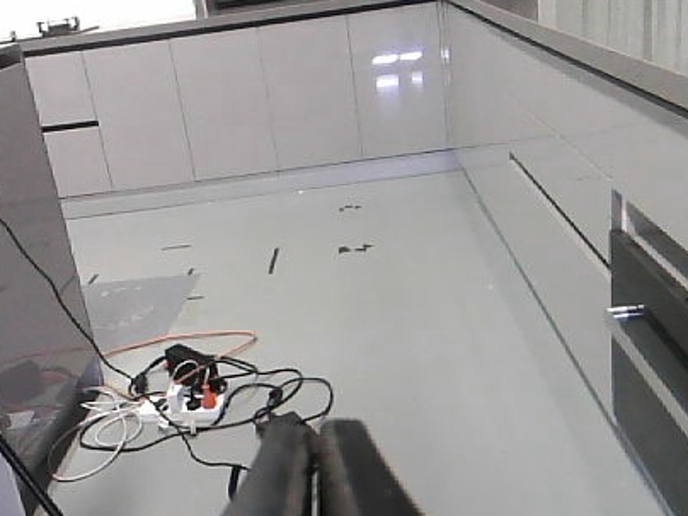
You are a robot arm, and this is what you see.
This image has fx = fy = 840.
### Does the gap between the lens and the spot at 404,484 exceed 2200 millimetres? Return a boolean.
false

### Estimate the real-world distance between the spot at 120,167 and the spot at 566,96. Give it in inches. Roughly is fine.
about 105 inches

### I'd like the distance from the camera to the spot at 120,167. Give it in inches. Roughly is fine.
about 152 inches

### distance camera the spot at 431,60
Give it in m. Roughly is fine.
about 3.68 metres

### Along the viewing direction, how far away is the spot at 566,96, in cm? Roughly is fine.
about 164 centimetres

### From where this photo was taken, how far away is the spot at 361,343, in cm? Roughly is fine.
about 233 centimetres

